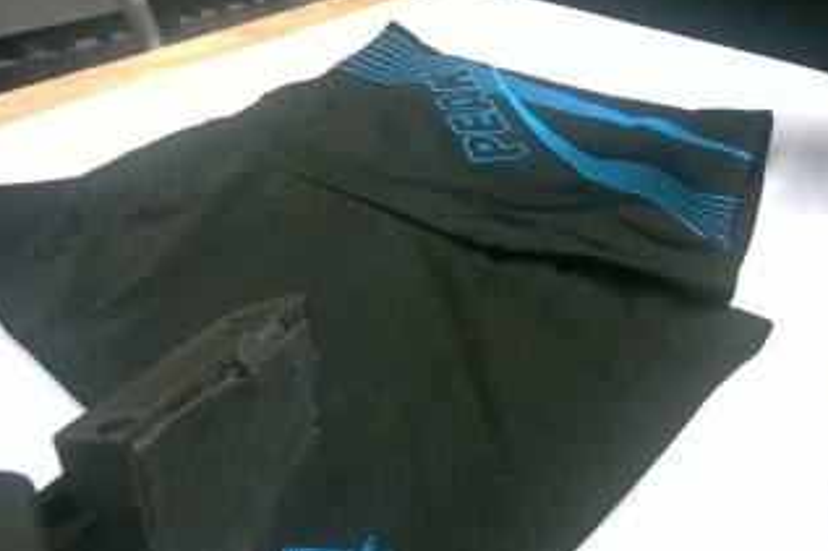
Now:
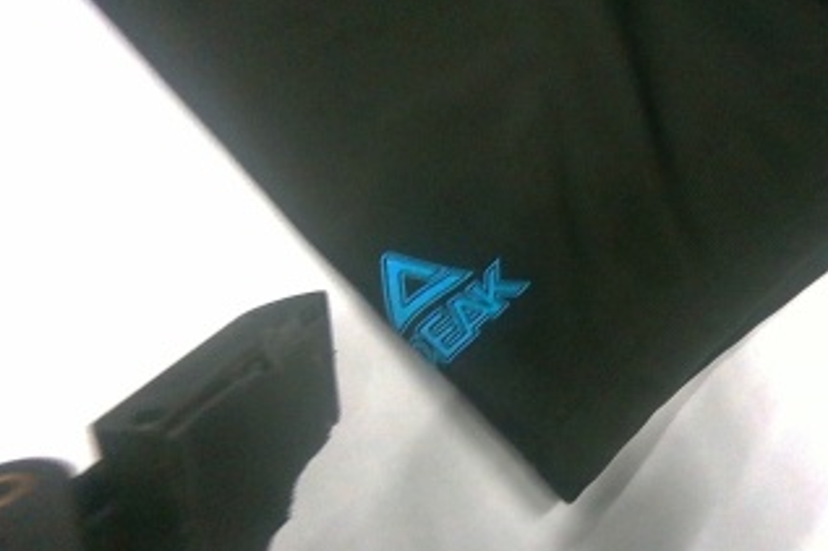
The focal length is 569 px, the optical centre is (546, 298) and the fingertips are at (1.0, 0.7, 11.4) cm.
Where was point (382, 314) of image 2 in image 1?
out of view
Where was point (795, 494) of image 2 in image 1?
out of view
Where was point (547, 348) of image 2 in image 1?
out of view
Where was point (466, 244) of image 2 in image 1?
[347, 529]
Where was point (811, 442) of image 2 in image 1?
out of view
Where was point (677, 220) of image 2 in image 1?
[506, 478]
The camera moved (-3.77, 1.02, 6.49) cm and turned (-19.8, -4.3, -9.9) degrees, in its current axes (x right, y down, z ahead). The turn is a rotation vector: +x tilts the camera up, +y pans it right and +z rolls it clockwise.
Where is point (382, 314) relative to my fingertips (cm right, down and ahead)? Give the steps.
Same point in image 1: out of view, so can't triangulate
Depth ≈ 13.0 cm
Right of the camera = (x − centre x) × depth ÷ focal length = (382 − 546) × 13.0 ÷ 569 = -3.7 cm
Down from the camera = (y − centre y) × depth ÷ focal length = (314 − 298) × 13.0 ÷ 569 = 0.4 cm
From the fingertips = (right, down, depth) − fingertips = (-3.7, 0.4, 13.0) − (1.0, 0.7, 11.4) = (-4.7, -0.3, 1.6) cm
Between the fingers? no
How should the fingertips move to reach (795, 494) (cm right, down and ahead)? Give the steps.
Same point in image 1: out of view, so can't triangulate
Depth ≈ 12.8 cm
Right of the camera = (x − centre x) × depth ÷ focal length = (795 − 546) × 12.8 ÷ 569 = 5.6 cm
Down from the camera = (y − centre y) × depth ÷ focal length = (494 − 298) × 12.8 ÷ 569 = 4.4 cm
From the fingertips = (right, down, depth) − fingertips = (5.6, 4.4, 12.8) − (1.0, 0.7, 11.4) = (4.6, 3.7, 1.4) cm
Between the fingers? no
